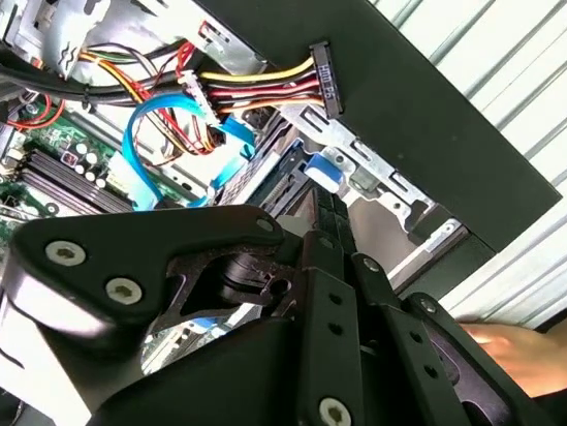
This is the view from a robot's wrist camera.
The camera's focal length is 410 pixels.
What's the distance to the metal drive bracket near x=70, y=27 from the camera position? About 236 millimeters.
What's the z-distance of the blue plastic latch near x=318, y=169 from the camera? About 175 millimeters.
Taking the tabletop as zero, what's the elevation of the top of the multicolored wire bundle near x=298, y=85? About 180 millimeters.
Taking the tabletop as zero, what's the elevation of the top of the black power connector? About 187 millimeters.
